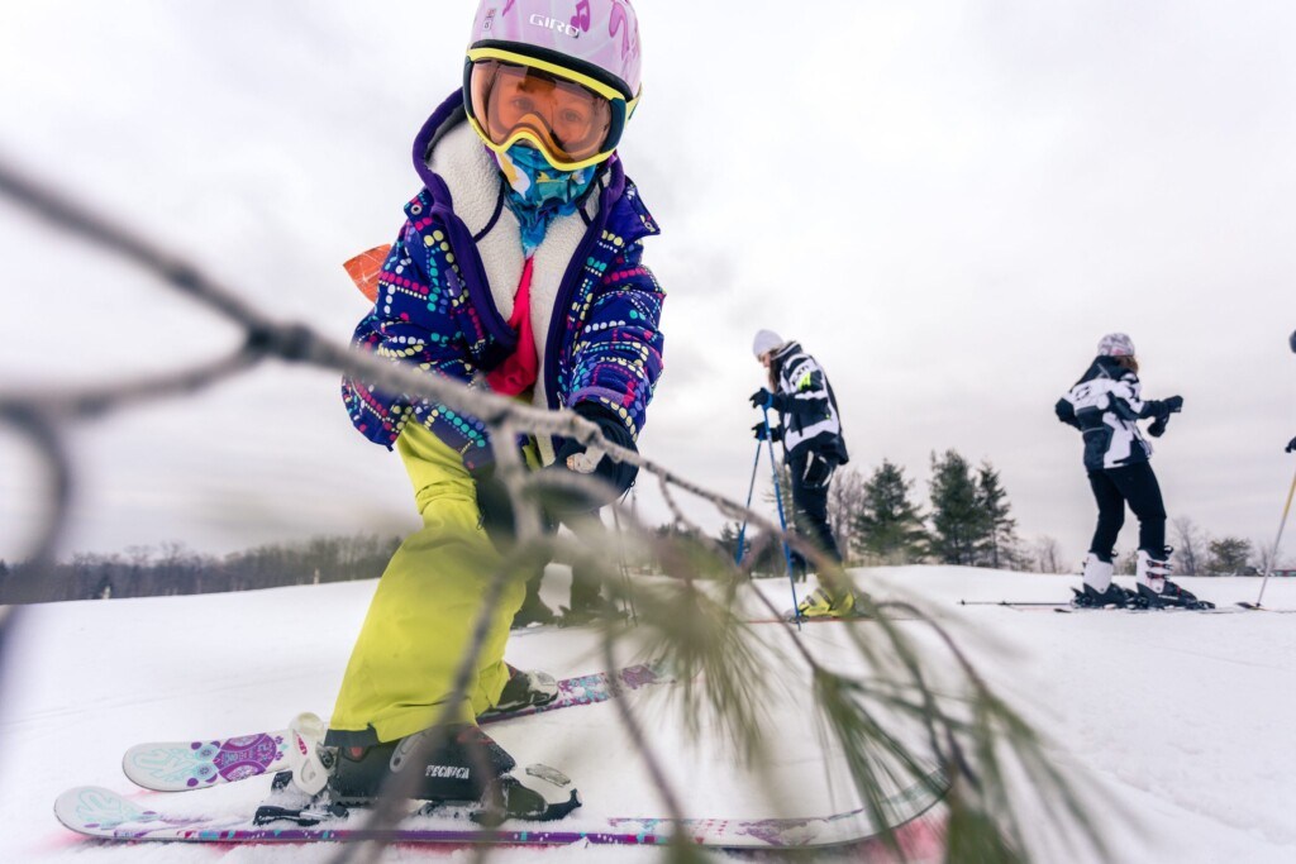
In the real world, how long is the ski boot at pixel (452, 776)? I need it in centimeters. -> 25.7cm
What width must the gripper clear to close on the ski boot at pixel (452, 776)? I need it in centimeters. -> 8.5cm
I'm curious how wide the purple patterned ski jacket is. I need it in centimeters. -> 38.9cm
How far does the purple patterned ski jacket at pixel (482, 283) sit from the ski boot at pixel (452, 776)? I need it in centimeters. -> 60.4cm
